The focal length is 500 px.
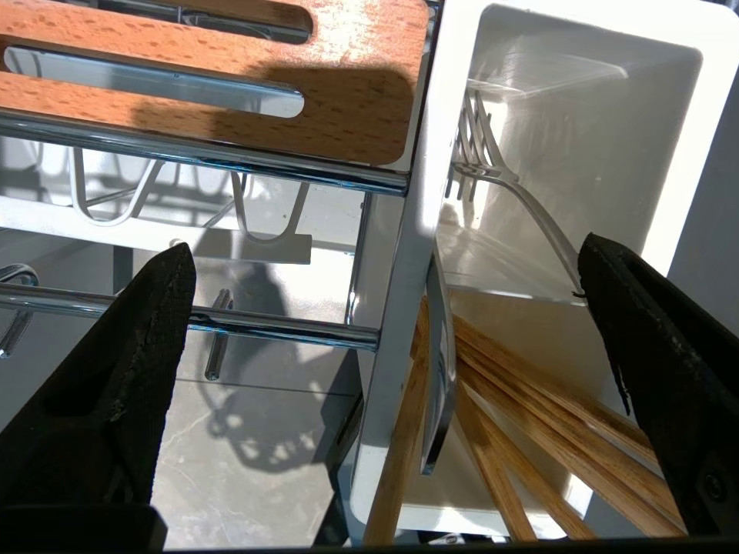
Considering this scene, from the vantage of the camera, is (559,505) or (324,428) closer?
(559,505)

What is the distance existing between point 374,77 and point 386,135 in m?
0.014

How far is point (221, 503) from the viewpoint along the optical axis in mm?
862

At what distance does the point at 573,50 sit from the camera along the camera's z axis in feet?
0.487

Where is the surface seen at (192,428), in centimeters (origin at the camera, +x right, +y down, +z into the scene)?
(-29.3, 24.9, 80.9)

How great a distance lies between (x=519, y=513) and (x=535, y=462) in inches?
0.97

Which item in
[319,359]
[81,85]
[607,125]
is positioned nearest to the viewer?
[81,85]

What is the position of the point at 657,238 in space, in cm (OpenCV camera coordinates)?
(8.3, -1.1, 14.6)

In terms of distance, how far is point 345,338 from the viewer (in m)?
0.145

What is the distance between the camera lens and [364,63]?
12.3 cm

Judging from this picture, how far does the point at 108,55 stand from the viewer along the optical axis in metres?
0.117

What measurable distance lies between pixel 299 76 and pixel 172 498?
90.5 cm

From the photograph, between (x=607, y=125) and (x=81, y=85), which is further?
(x=607, y=125)

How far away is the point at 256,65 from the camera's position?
0.397 feet

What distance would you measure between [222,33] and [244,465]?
0.836 metres

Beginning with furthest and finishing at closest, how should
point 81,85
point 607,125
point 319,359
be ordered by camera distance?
point 319,359, point 607,125, point 81,85

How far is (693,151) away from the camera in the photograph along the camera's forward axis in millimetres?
137

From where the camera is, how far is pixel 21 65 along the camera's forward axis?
0.123 m

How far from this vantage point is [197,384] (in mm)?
790

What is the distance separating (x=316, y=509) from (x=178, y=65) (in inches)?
35.41

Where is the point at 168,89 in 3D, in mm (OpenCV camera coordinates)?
(-49, -46, 121)

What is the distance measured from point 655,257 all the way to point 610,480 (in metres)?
0.066

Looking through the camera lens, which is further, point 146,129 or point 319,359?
point 319,359
